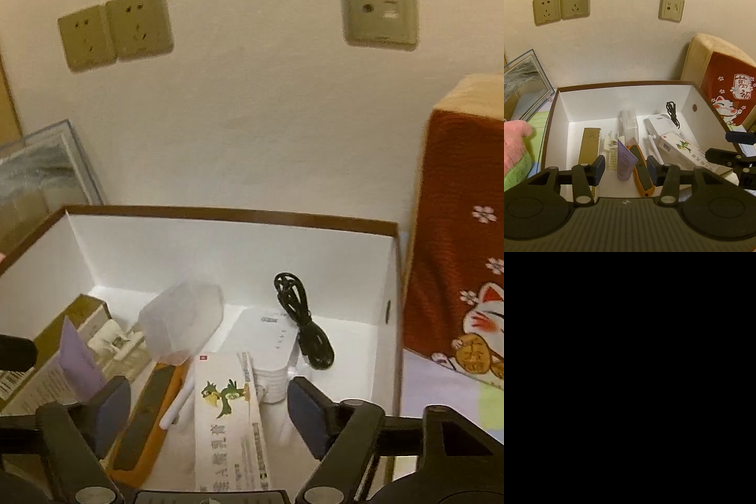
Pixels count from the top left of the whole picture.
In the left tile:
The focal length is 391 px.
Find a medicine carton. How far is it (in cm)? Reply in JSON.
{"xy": [231, 420], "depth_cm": 21.7}
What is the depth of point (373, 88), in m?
0.38
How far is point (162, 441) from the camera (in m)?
0.30
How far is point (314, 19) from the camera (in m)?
0.35
